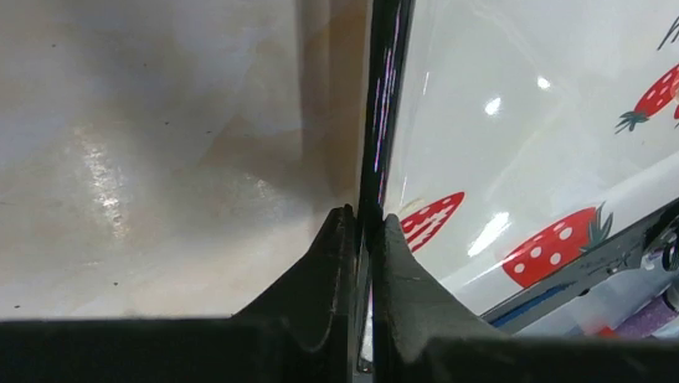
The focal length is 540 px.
Depth-wise, point (641, 112) exceeds point (233, 203) by 0.081 metres.
Out of point (494, 175) and point (322, 218), the one further from the camera is point (494, 175).
Along the camera's viewing axis, point (233, 191) is 0.127 metres out.
Along the camera's viewing axis, point (416, 32) is 0.113 metres out.
The distance from the camera to point (215, 169) is 0.118 metres.
